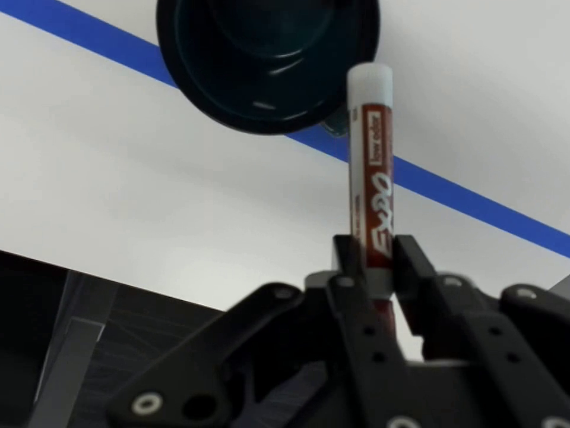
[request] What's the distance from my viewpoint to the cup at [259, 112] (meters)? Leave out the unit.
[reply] 0.228
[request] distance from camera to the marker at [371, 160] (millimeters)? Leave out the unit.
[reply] 166
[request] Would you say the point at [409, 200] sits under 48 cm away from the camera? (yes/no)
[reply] Yes
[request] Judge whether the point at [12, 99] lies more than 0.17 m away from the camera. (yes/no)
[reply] Yes
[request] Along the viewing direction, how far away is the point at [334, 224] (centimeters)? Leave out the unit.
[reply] 39.8
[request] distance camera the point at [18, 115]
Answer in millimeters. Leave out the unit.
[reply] 331
